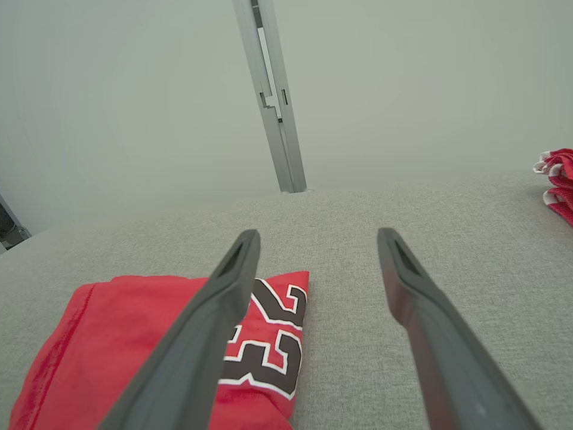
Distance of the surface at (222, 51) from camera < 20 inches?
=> Nope.
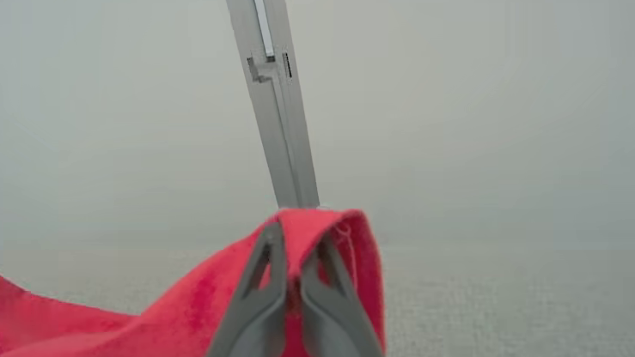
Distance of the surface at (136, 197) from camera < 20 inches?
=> Nope.
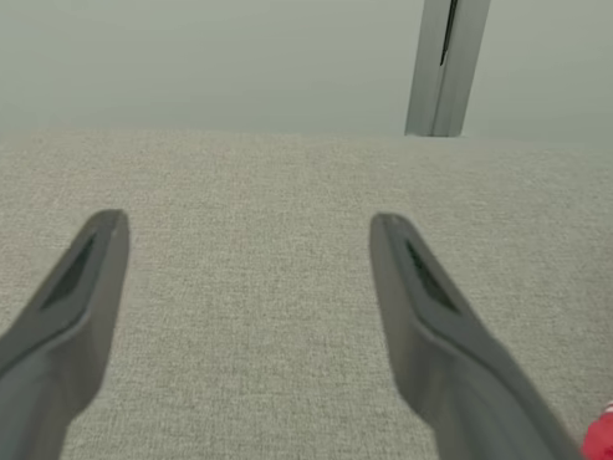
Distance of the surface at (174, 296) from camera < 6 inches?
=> Nope.
